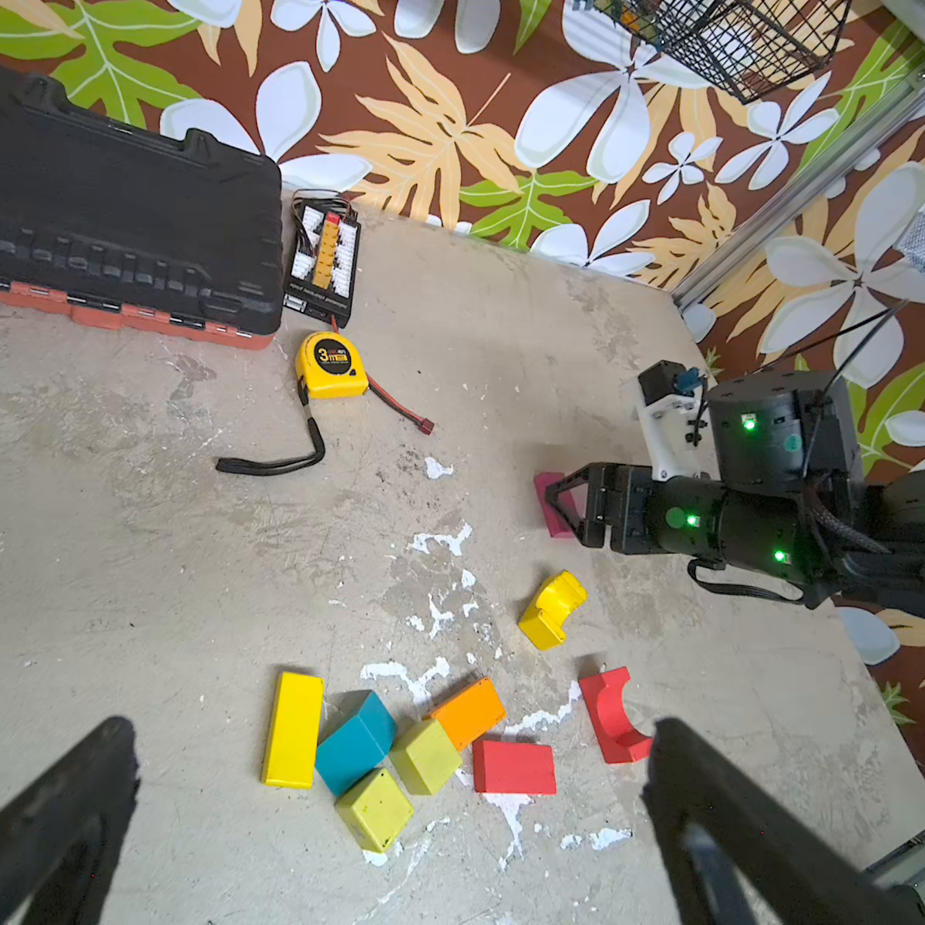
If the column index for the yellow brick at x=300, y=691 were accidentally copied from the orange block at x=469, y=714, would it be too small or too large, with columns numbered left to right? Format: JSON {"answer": "too large"}
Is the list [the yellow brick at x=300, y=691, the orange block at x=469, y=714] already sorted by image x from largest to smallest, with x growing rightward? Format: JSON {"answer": "no"}
